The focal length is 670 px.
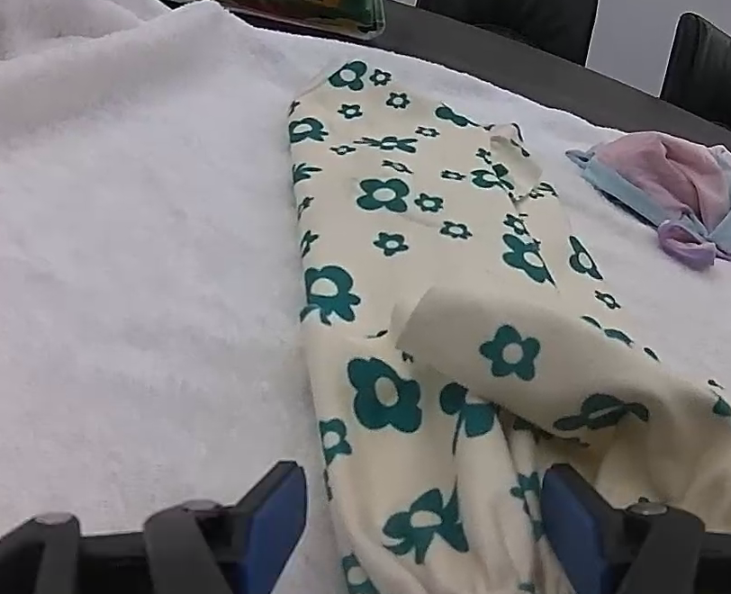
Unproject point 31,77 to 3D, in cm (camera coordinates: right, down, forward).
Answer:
(-17.3, -11.2, 30.1)

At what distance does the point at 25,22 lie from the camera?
329mm

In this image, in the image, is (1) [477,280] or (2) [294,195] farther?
(2) [294,195]

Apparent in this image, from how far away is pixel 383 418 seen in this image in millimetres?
184

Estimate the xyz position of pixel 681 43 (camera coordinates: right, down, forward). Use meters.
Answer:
(0.859, -0.715, 1.622)

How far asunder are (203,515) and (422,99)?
1.174 feet

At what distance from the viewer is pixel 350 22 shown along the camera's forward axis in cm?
68.2

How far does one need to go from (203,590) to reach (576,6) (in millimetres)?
1883

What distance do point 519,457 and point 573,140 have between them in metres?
0.490

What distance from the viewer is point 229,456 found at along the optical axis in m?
0.191

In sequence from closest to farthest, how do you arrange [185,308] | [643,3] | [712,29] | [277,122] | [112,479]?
[112,479]
[185,308]
[277,122]
[712,29]
[643,3]

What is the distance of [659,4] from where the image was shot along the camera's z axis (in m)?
2.643

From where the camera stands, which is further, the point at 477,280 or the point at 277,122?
the point at 277,122

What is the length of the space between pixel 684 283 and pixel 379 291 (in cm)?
26.1

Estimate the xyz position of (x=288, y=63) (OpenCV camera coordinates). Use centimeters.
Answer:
(-5.8, -17.1, 47.0)

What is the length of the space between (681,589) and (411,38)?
78.5cm

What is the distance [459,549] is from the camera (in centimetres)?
15.2

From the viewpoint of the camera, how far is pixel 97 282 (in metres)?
0.234

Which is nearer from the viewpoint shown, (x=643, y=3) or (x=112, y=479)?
(x=112, y=479)

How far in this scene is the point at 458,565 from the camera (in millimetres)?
147

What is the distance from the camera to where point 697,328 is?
36.5 centimetres

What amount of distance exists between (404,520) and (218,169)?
226 mm

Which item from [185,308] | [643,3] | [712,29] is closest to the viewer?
[185,308]
